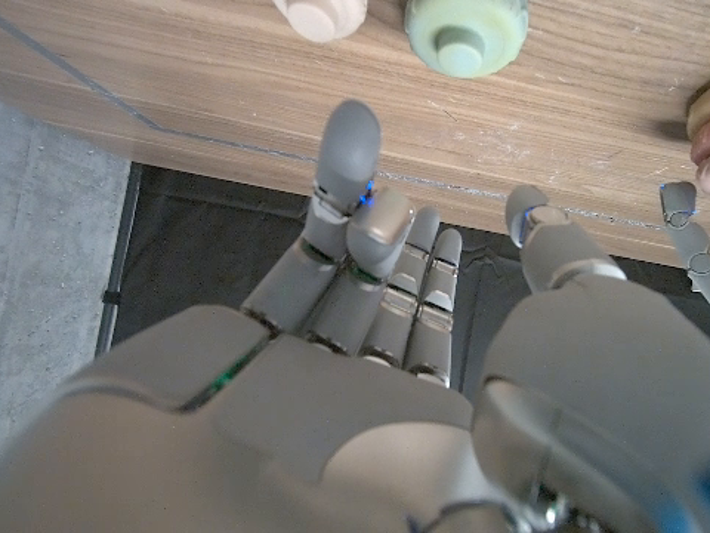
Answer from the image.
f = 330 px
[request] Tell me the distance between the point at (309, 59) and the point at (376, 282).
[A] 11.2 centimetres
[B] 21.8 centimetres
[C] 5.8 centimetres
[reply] [B] 21.8 centimetres
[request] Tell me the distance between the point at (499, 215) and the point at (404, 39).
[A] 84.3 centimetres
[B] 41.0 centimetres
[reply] [B] 41.0 centimetres
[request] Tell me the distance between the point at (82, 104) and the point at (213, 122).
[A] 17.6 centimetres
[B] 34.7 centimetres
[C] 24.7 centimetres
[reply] [A] 17.6 centimetres
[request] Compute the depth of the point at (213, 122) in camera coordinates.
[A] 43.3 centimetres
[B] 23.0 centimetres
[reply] [A] 43.3 centimetres
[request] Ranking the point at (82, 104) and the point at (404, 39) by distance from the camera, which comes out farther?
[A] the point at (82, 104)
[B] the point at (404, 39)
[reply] [A] the point at (82, 104)
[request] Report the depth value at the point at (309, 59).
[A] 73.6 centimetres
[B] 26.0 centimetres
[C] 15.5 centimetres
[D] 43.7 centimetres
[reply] [B] 26.0 centimetres
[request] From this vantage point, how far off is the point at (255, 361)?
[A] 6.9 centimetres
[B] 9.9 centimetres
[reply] [A] 6.9 centimetres
